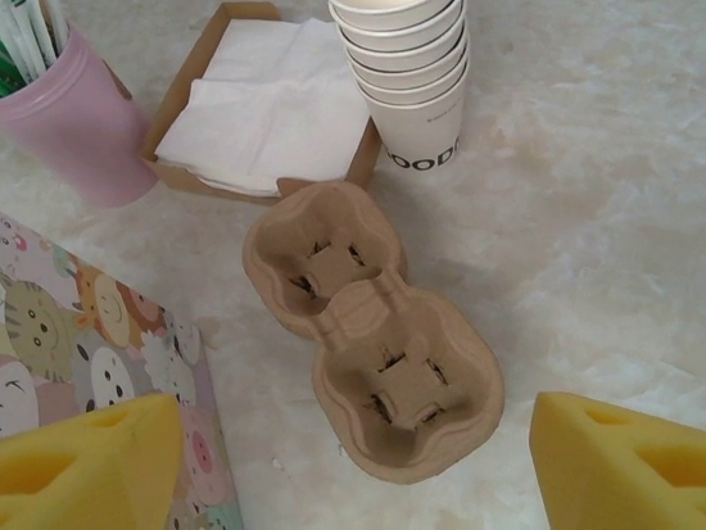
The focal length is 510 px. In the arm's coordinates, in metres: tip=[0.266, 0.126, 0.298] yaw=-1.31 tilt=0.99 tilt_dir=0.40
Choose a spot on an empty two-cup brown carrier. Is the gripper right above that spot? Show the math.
Empty two-cup brown carrier: at (379, 352)
Spot straight below the gripper: (445, 491)
Error right in the image ≈ -0.034 m
Error up in the image ≈ 0.083 m
Image right, in the arm's axes = (cos(yaw), sin(yaw)) = (cos(-1.31), sin(-1.31)) = (0.258, -0.966)
Image up, in the arm's axes = (-sin(yaw), cos(yaw)) = (0.966, 0.258)
Move = error right × image right + error up × image up = -0.034 × (0.258, -0.966) + 0.083 × (0.966, 0.258) = (0.071, 0.054) m
New position = tip + move = (0.266, 0.126) + (0.071, 0.054) = (0.337, 0.180) m
Distance to move = √(0.071² + 0.054²) = 0.089 m
Lined up (within 0.02 m)? 0.089 ≥ 0.02, so no
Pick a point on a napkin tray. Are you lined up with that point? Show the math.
Napkin tray: at (265, 107)
Spot straight below the gripper: (445, 491)
Error right in the image ≈ -0.133 m
Error up in the image ≈ 0.321 m
Image right, in the arm's axes = (cos(yaw), sin(yaw)) = (cos(-1.31), sin(-1.31)) = (0.258, -0.966)
Image up, in the arm's axes = (-sin(yaw), cos(yaw)) = (0.966, 0.258)
Move = error right × image right + error up × image up = -0.133 × (0.258, -0.966) + 0.321 × (0.966, 0.258) = (0.276, 0.211) m
New position = tip + move = (0.266, 0.126) + (0.276, 0.211) = (0.542, 0.337) m
Distance to move = √(0.276² + 0.211²) = 0.347 m
Lined up (within 0.02 m)? 0.347 ≥ 0.02, so no
